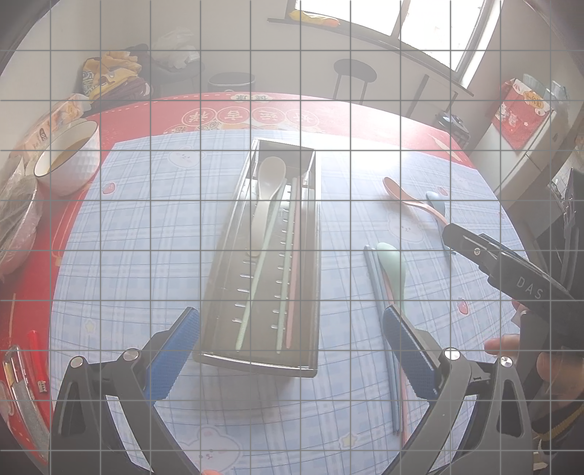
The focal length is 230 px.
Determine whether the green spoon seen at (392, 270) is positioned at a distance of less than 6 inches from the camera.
no
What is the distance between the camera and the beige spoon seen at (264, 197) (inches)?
10.5 inches
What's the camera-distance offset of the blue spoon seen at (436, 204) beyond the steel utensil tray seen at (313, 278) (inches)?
5.4 inches
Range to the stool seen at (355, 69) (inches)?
36.0 inches
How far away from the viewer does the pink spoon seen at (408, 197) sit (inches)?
12.9 inches
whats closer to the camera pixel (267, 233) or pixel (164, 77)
pixel (267, 233)
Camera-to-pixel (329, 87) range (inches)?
42.1 inches
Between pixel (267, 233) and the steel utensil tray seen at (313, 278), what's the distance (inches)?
3.3 inches
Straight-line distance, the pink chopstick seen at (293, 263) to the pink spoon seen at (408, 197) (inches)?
9.1 inches
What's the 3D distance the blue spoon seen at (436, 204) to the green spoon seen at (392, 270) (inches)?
7.6 inches
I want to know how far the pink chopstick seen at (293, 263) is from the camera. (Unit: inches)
9.4 inches
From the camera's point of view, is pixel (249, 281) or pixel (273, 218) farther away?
pixel (273, 218)
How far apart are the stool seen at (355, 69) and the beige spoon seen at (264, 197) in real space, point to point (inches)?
45.9 inches
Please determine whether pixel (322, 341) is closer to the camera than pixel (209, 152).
yes
